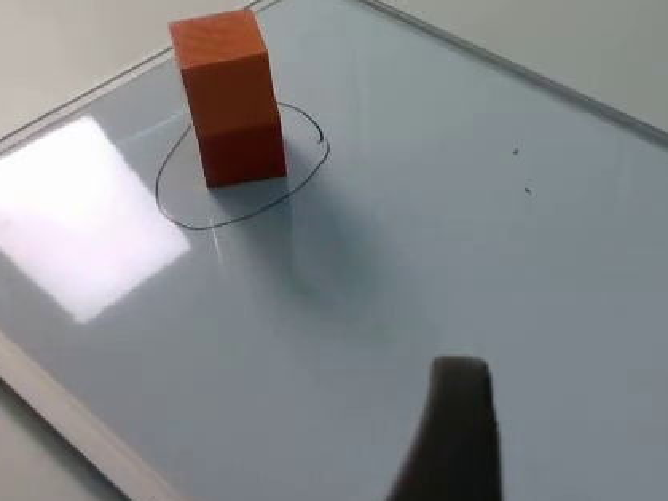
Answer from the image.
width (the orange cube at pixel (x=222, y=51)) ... 5 cm.
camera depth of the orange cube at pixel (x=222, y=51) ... 54 cm.
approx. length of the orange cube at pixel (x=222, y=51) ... 10 cm.
